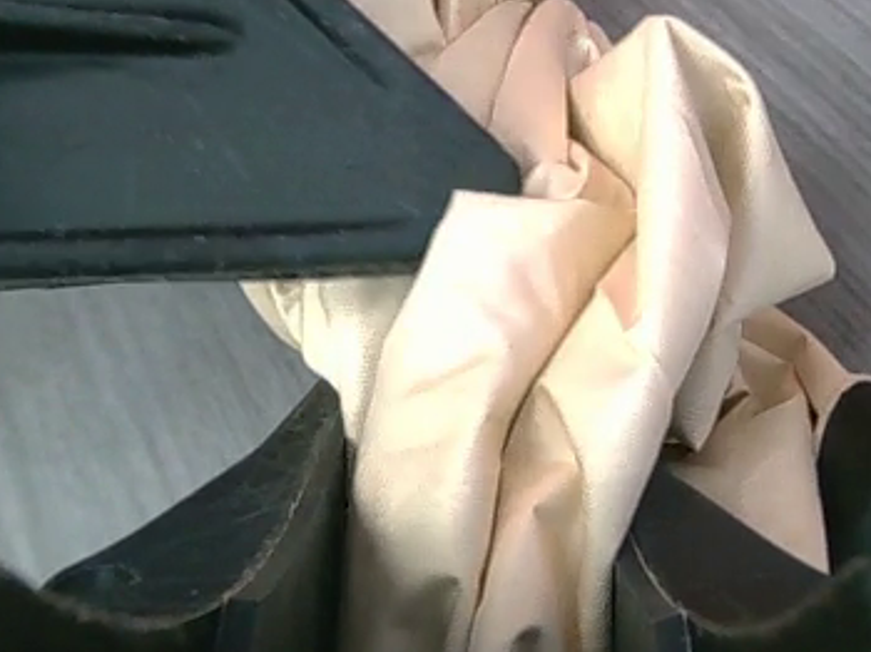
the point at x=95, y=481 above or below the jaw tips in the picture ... Below.
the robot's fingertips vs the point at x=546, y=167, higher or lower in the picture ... Lower.
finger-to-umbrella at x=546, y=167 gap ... 5.0 cm.
